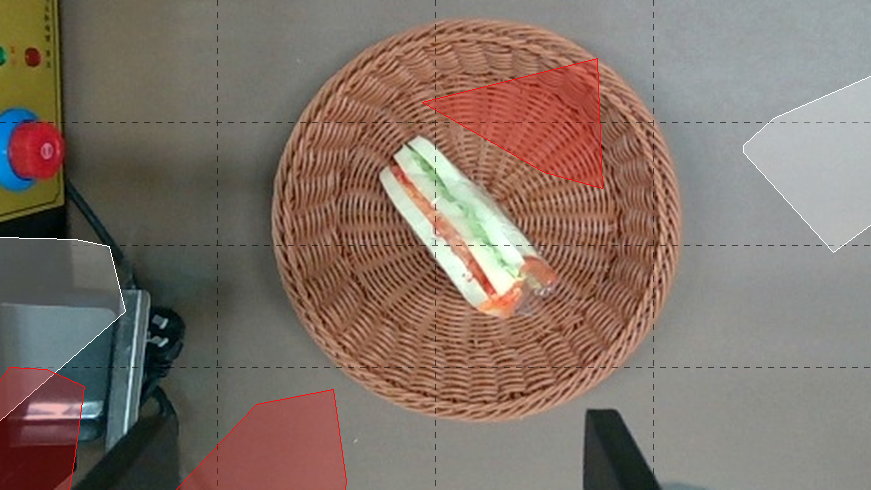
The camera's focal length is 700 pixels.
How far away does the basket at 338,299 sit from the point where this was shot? 0.532 meters
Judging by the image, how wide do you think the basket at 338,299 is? 0.291 meters
